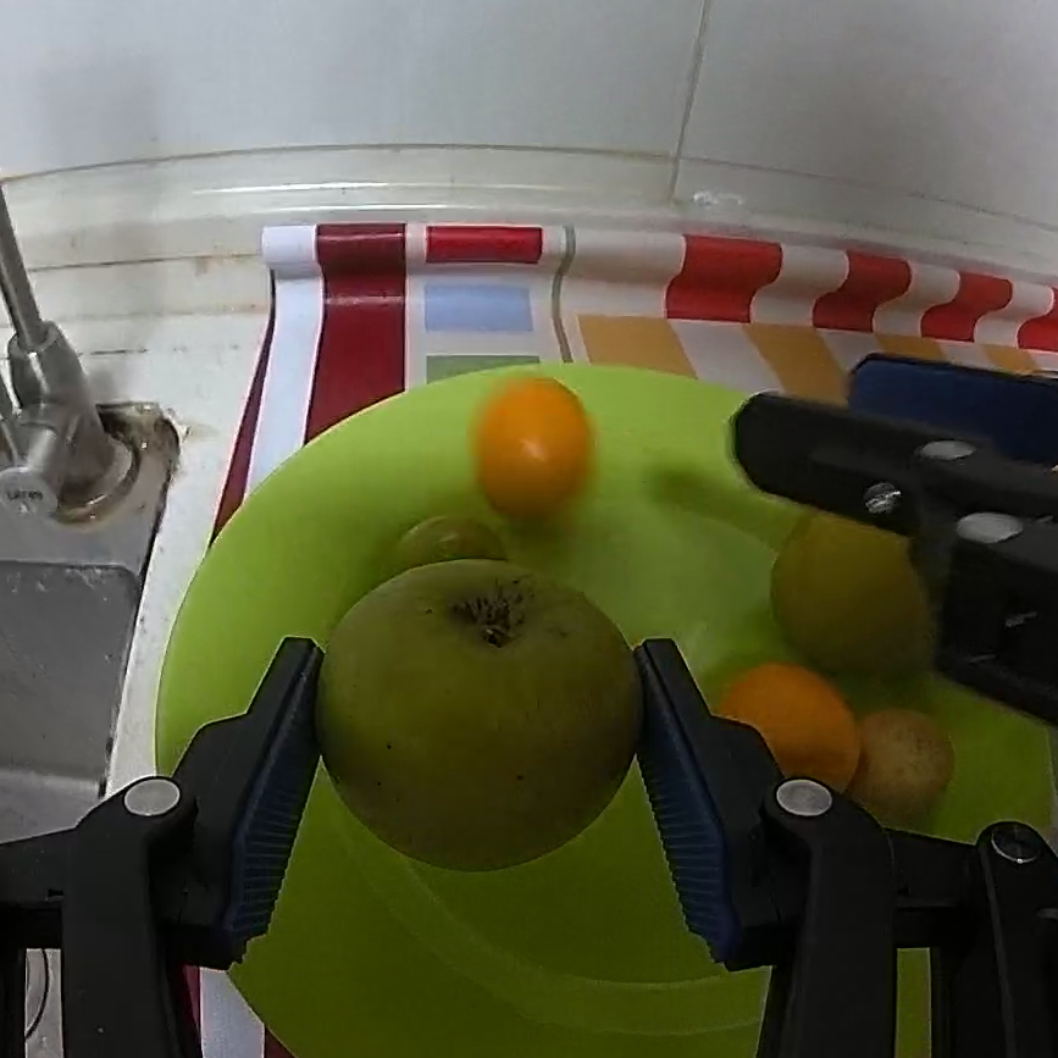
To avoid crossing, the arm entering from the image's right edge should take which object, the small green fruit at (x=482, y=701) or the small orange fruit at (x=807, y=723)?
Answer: The small orange fruit.
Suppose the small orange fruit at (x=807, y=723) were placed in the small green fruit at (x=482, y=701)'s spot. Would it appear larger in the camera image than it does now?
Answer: Yes.
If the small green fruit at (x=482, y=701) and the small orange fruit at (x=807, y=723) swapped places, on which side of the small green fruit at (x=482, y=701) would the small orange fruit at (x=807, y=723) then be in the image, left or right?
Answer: Left.
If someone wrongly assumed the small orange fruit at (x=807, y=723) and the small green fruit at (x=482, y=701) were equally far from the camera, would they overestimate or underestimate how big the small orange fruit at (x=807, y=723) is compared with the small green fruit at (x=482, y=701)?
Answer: Underestimate.
